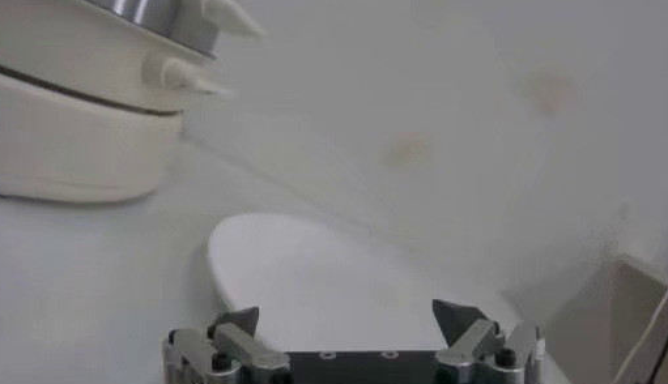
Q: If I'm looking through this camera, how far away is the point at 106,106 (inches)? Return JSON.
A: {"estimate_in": 12.5}
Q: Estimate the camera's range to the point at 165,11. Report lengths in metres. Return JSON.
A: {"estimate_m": 0.315}
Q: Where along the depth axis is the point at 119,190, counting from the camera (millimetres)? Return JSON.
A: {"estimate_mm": 356}
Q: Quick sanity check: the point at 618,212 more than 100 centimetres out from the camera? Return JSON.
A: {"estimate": false}
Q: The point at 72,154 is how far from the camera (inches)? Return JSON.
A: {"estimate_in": 12.1}
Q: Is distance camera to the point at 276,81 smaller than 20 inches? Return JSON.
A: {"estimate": false}
